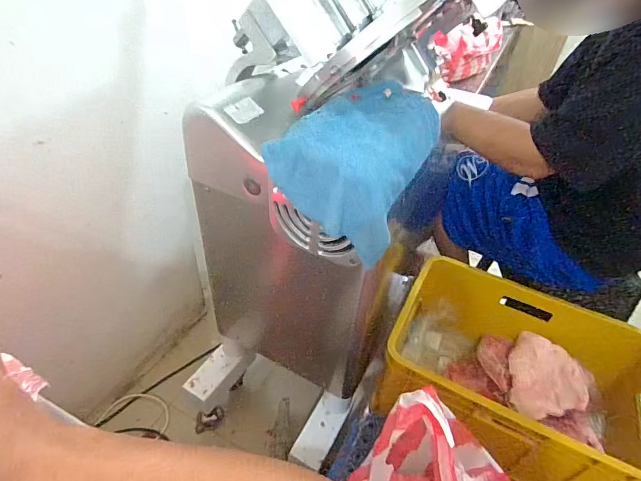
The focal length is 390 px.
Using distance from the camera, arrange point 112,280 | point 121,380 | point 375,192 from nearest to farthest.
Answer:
point 375,192, point 112,280, point 121,380

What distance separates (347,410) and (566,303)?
0.601m

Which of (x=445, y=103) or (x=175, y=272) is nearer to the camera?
(x=445, y=103)

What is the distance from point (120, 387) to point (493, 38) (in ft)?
5.118

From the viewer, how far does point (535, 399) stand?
872 mm

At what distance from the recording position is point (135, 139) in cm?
90.7

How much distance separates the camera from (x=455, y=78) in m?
1.159

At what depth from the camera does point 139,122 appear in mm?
901

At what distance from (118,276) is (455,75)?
3.640 ft

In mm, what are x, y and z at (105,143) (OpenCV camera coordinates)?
(-468, -211, 850)

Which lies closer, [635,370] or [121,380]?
[635,370]

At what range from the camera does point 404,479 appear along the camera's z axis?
51.1 centimetres

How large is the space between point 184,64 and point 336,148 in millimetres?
627

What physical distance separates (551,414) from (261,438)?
0.753 m

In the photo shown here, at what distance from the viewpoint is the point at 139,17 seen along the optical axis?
0.796 metres

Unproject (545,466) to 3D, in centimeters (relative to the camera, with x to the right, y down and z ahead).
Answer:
(42.4, 42.5, 73.6)

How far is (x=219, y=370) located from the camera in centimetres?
107.5

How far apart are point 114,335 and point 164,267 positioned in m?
0.244

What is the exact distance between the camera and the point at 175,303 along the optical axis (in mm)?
1317

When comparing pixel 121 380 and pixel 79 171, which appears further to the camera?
pixel 121 380

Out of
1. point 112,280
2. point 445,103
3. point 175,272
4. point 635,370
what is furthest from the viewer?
point 175,272

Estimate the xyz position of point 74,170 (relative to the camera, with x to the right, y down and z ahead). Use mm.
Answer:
(-510, -146, 811)

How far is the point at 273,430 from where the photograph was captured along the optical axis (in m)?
1.119
